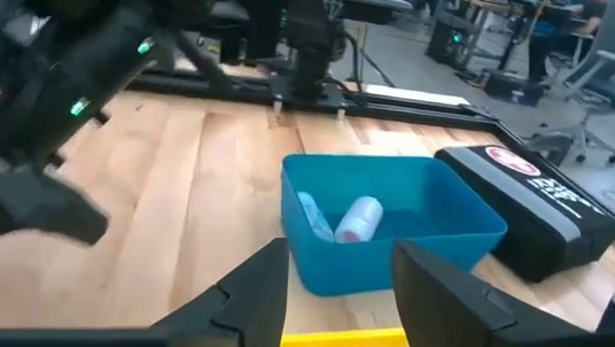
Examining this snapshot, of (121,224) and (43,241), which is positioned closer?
(43,241)

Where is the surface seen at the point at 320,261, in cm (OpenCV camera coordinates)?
(1.0, 6.7, 28.0)

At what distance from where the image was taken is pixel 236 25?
0.89 m

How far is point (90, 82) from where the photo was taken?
0.23 metres

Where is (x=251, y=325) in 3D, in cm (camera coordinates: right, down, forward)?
(-0.9, 2.5, 6.0)

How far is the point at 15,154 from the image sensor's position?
219 millimetres

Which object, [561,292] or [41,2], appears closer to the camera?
[41,2]

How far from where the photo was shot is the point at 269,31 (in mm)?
916

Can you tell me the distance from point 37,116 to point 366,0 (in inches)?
36.46

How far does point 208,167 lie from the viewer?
437 mm

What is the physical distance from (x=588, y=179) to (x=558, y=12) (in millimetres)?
2150

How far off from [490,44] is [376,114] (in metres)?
4.97

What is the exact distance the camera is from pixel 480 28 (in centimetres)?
471.7

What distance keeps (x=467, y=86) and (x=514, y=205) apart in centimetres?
434.2

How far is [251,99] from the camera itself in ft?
2.00

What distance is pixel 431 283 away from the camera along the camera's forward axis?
0.259 ft

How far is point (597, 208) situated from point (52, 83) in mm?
506

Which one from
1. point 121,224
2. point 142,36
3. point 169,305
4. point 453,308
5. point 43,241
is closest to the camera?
point 453,308

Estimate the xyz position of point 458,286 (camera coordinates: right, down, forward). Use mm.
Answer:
(30, 23, 73)

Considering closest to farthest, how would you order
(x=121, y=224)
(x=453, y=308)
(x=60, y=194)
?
(x=453, y=308)
(x=60, y=194)
(x=121, y=224)

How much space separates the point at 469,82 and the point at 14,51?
495.9 centimetres

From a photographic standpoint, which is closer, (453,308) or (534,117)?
(453,308)

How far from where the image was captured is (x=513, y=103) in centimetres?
419.5
